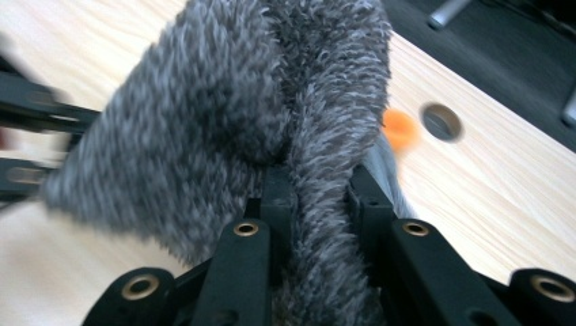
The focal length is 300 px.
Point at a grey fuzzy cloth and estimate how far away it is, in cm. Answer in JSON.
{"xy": [253, 91], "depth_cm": 9.0}
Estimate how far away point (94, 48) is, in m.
0.276
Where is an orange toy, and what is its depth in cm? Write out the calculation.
Position in the image: (401, 127)
Edges: (389, 109), (409, 145)
Size in pixels = sqrt((409 - 389)^2 + (145 - 109)^2) = 41 px
Physical size ≈ 4.3 cm
Distance from the camera = focal length * physical size / size in pixels = 300 * 4.3 / 41 = 31.5 cm
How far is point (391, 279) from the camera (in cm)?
7.0
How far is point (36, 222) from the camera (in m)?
0.206
